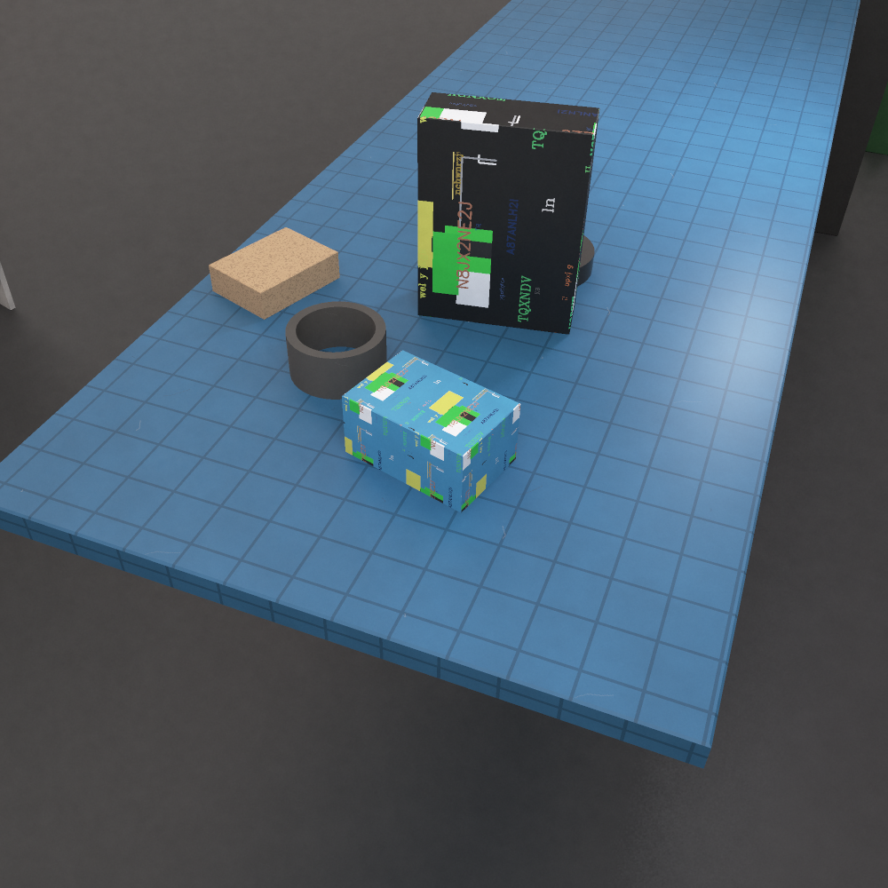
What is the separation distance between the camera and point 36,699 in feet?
5.05

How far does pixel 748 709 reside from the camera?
154.5 cm

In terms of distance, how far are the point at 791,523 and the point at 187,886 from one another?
4.119 feet

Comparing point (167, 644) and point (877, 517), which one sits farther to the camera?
point (877, 517)

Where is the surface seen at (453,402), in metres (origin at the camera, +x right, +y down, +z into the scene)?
(0.008, -0.035, 0.800)

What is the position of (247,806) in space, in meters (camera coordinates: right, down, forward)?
(-0.291, 0.536, 1.407)

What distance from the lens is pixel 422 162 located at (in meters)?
0.90

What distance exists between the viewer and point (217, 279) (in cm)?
102.1

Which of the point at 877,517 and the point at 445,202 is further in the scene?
the point at 877,517

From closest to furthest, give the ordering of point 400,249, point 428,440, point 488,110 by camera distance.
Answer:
point 428,440
point 488,110
point 400,249

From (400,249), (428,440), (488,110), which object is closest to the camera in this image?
(428,440)

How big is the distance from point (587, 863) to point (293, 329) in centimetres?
90.3

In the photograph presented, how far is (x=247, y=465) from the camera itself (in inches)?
32.76

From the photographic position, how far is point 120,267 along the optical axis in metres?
2.53

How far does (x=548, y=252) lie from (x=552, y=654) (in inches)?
16.50

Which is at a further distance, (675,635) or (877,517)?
(877,517)

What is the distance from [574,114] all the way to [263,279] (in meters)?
0.36

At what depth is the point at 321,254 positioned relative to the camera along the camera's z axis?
3.404 ft

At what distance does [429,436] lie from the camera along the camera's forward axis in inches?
30.18

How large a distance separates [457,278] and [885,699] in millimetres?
1097

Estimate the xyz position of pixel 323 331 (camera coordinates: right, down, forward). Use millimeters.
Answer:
(-120, -112, 950)

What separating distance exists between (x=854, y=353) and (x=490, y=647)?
1899mm

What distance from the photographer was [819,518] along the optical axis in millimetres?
1874
